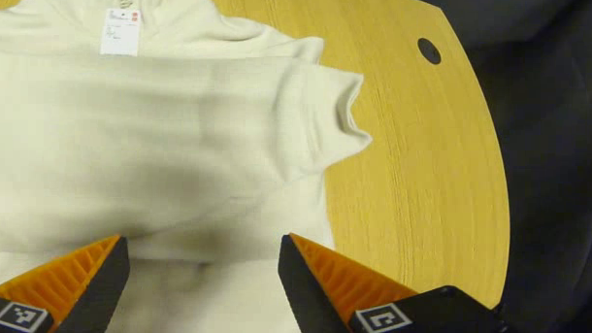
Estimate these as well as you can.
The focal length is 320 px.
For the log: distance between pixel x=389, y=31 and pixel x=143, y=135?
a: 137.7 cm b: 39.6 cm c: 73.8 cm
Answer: b
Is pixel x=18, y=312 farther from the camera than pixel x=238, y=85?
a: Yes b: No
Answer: b
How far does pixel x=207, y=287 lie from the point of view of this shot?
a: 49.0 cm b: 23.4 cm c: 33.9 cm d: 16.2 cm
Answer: b
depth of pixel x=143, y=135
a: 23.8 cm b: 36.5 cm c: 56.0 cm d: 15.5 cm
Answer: a
